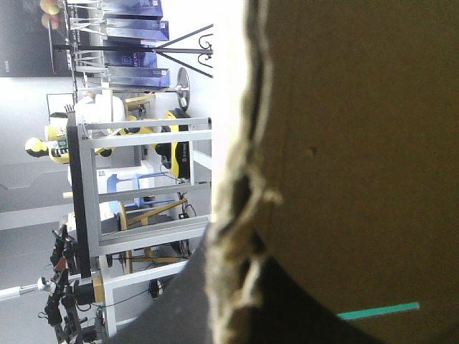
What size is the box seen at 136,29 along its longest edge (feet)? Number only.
1.1
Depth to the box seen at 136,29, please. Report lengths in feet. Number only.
6.8
